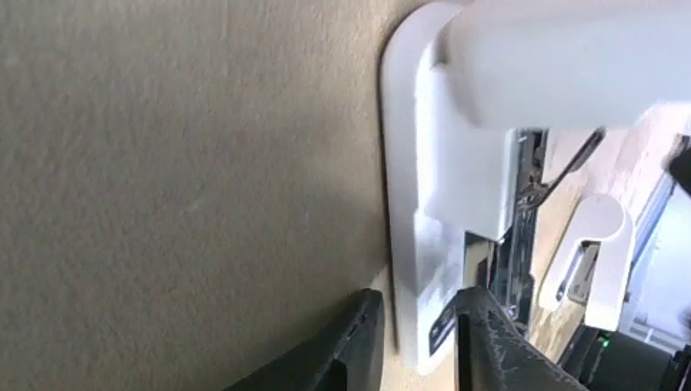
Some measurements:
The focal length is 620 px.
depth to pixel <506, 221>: 0.13 m
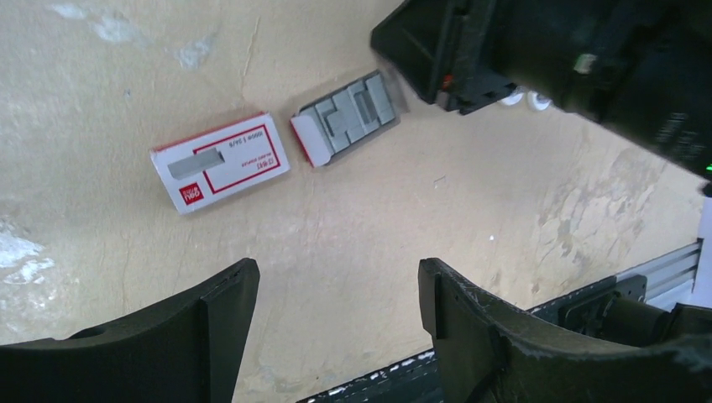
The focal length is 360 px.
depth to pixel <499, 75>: 0.18 m
